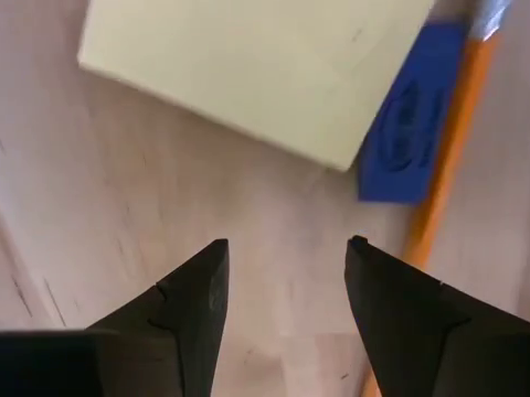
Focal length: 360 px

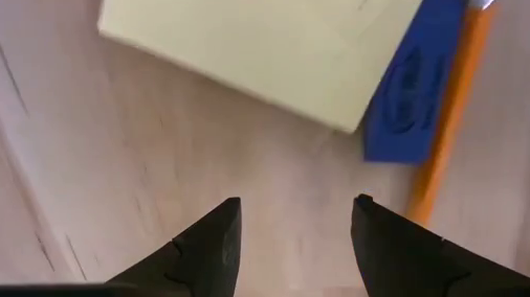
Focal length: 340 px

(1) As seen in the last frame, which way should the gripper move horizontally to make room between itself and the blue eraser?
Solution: Left
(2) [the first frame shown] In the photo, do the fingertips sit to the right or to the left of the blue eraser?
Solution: Left
